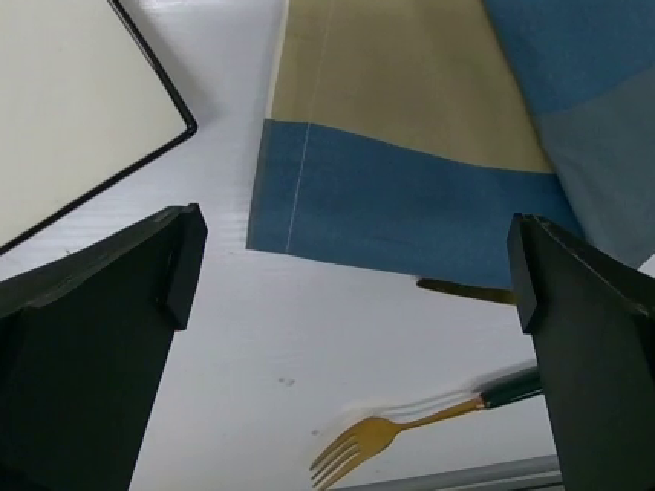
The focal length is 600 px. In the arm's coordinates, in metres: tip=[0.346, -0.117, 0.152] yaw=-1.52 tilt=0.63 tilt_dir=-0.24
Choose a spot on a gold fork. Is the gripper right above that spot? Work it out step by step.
Gold fork: at (371, 435)
Going straight down, the gripper lands at: (305, 112)
Error right in the picture ≈ 0.033 m
Error up in the picture ≈ -0.193 m
Picture right, in the arm's axes = (cos(yaw), sin(yaw)) = (cos(-1.52), sin(-1.52)) = (0.051, -0.999)
Picture up, in the arm's axes = (-sin(yaw), cos(yaw)) = (0.999, 0.051)
Move = error right × picture right + error up × picture up = 0.033 × (0.051, -0.999) + (-0.193) × (0.999, 0.051) = (-0.191, -0.043) m
New position = tip + move = (0.346, -0.117) + (-0.191, -0.043) = (0.155, -0.160) m
Length of the move = √((-0.191)² + (-0.043)²) = 0.196 m
Lined up (within 0.02 m)? 0.196 ≥ 0.02, so no
